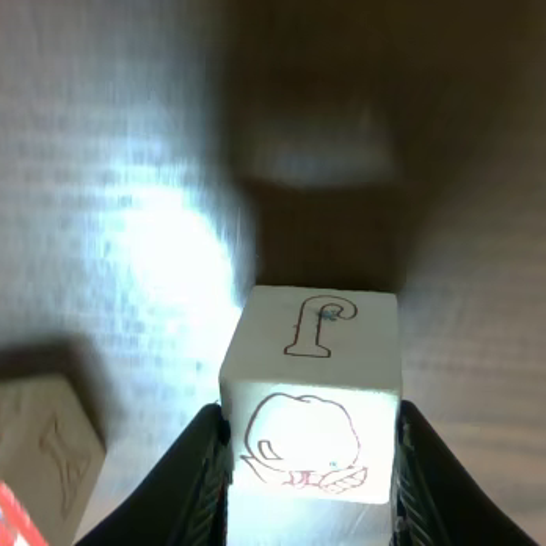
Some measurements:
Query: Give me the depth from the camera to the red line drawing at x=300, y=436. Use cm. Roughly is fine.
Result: Roughly 8 cm.
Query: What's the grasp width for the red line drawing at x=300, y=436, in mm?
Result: Roughly 19 mm.
